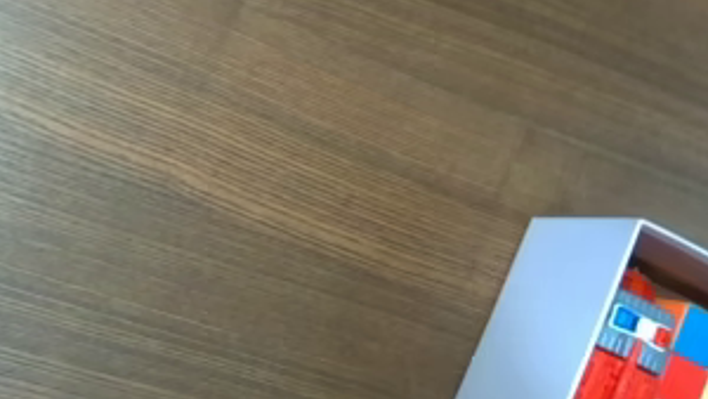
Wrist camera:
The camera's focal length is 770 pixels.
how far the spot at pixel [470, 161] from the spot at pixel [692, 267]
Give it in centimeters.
~11.5 centimeters
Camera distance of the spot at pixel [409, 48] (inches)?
~15.7 inches
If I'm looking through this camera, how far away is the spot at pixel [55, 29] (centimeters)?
~35.3 centimeters
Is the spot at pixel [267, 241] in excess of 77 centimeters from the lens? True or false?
false
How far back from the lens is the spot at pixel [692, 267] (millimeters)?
~354 millimeters
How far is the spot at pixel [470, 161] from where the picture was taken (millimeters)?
~407 millimeters
